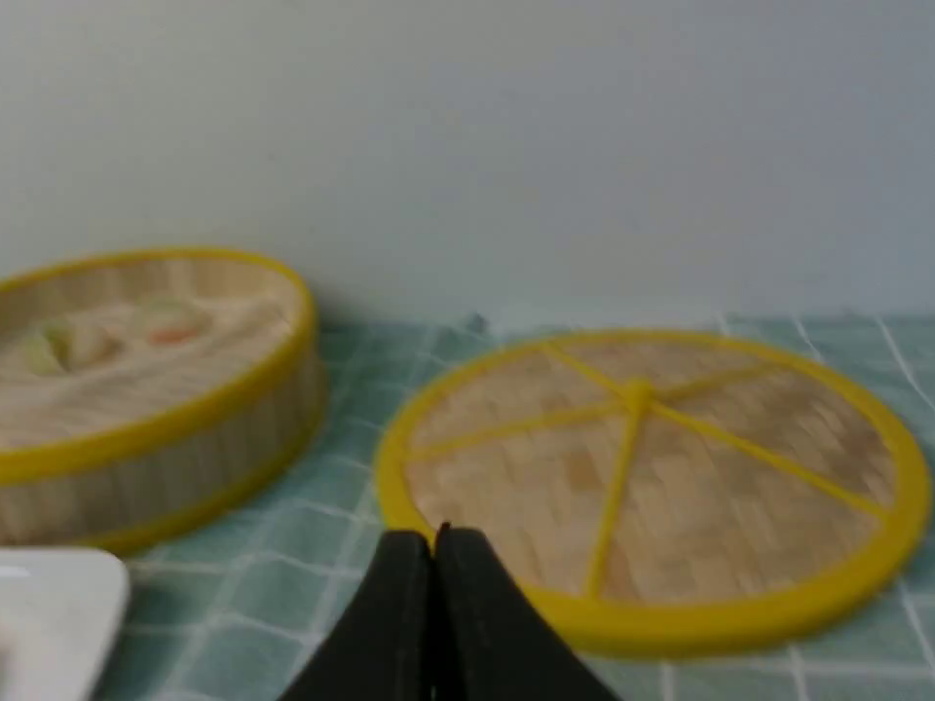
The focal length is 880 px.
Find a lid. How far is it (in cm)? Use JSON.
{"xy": [656, 487], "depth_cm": 38.8}
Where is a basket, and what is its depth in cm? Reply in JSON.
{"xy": [83, 467], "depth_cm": 39.5}
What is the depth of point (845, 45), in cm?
48.7
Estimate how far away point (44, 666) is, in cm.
34.6
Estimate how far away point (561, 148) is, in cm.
54.4
